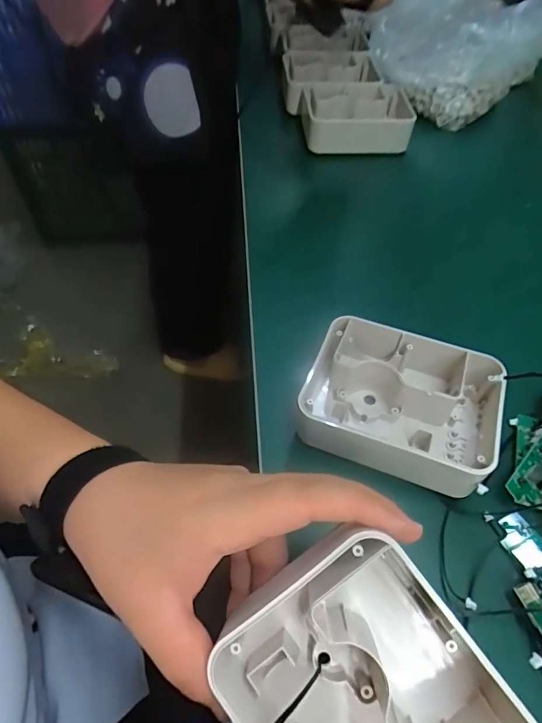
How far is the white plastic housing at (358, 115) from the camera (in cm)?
56.3
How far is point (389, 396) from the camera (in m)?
0.30
